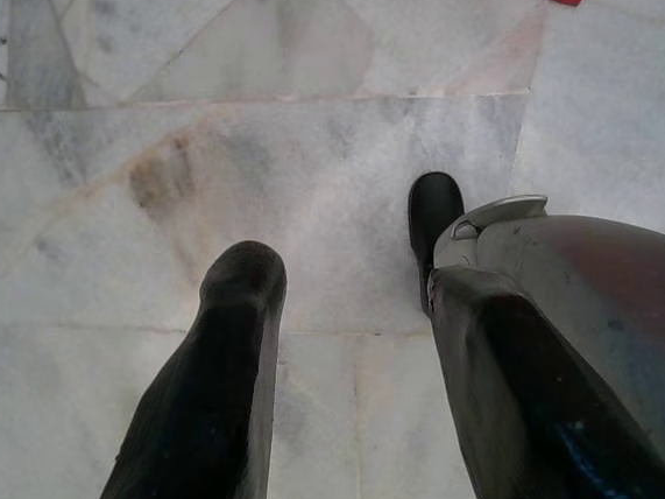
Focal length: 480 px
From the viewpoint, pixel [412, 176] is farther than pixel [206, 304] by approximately 0.535 m.
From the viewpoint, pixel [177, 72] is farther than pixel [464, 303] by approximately 0.549 m.
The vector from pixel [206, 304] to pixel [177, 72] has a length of 0.634 m.
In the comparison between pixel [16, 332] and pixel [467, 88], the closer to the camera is pixel [467, 88].
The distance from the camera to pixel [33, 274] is 0.683 m.
